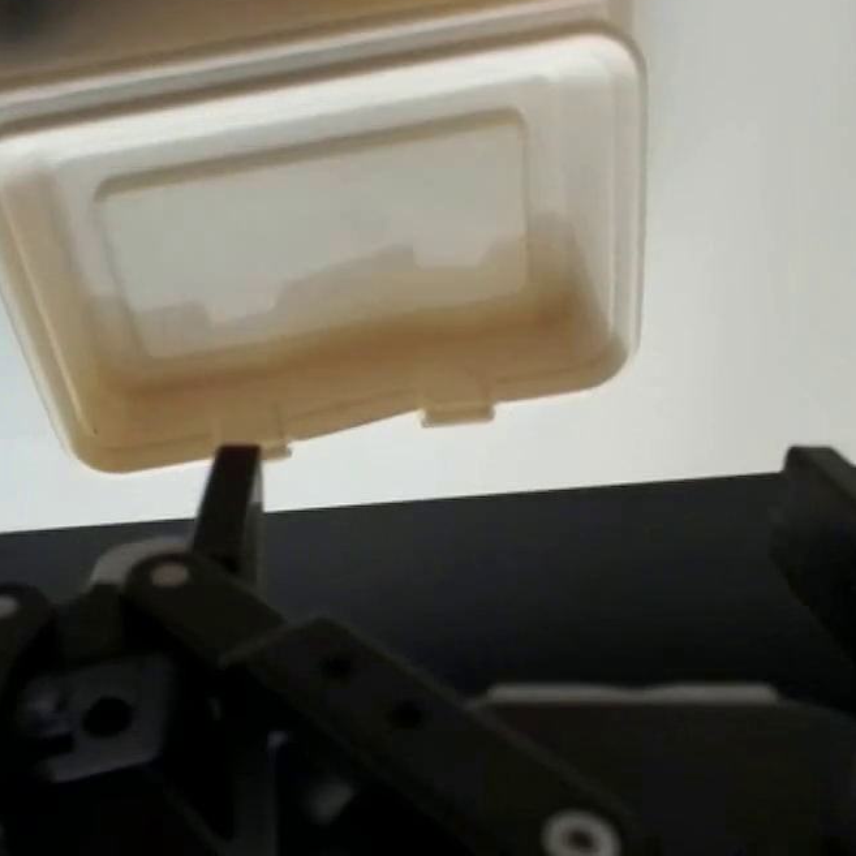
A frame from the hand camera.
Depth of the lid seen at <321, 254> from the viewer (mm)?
around 379 mm
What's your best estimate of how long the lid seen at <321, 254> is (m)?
around 0.230 m
